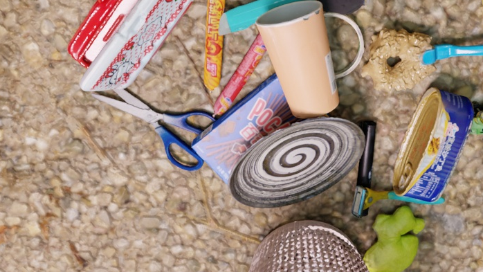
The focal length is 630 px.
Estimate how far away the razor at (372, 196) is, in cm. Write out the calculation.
Edges: (354, 191), (443, 203)
True size parallel to the image plane ≈ 11.7 cm
Size in the image = √((443 - 354)² + (203 - 191)²) = 90 px
Depth = focal length · true size / size in the image = 630 · 11.7 / 90 = 81.9 cm
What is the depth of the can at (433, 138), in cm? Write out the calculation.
Edges: (454, 93), (411, 198)
True size parallel to the image plane ≈ 14.2 cm
Size in the image = √((454 - 411)² + (198 - 93)²) = 113 px
Depth = focal length · true size / size in the image = 630 · 14.2 / 113 = 79.2 cm
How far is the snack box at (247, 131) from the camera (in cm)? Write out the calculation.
Edges: (206, 163), (283, 92)
True size parallel to the image plane ≈ 13.2 cm
Size in the image = √((283 - 206)² + (163 - 92)²) = 105 px
Depth = focal length · true size / size in the image = 630 · 13.2 / 105 = 79.2 cm
